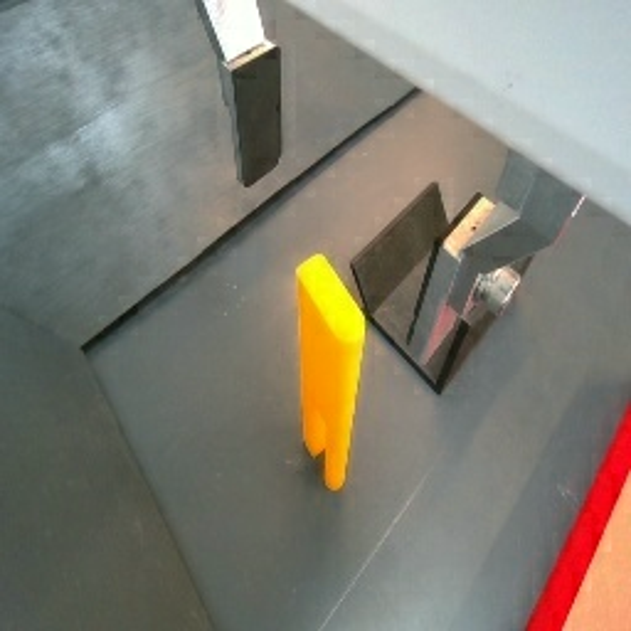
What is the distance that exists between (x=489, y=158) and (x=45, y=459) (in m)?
0.479

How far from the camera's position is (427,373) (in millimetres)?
318

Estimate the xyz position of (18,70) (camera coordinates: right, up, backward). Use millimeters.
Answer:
(-231, 149, -306)

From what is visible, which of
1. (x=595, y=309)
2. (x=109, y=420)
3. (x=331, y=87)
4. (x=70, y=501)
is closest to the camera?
(x=70, y=501)

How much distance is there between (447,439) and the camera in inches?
11.78

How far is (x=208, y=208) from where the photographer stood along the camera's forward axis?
376 mm

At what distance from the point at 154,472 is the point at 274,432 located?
0.306ft

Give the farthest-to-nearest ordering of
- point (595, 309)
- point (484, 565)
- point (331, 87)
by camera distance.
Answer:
point (331, 87)
point (595, 309)
point (484, 565)

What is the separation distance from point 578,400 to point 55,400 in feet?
1.330

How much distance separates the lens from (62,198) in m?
0.320

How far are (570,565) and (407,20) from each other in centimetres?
27.0

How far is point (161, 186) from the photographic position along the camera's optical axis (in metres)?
0.355

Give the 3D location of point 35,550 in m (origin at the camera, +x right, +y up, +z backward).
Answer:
(-0.145, -0.093, -0.203)

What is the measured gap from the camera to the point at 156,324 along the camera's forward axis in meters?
0.349

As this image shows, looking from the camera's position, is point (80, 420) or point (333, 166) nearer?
point (80, 420)

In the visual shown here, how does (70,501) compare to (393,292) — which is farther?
(393,292)

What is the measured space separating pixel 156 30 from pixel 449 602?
423mm

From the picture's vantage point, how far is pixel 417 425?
1.001 feet

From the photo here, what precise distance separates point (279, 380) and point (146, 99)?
0.743ft

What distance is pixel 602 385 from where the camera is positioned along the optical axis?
319 millimetres

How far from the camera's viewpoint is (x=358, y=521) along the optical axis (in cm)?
27.4

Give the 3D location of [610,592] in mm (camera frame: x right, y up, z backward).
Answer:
(164, -112, -208)

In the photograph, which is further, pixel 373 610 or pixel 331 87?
pixel 331 87
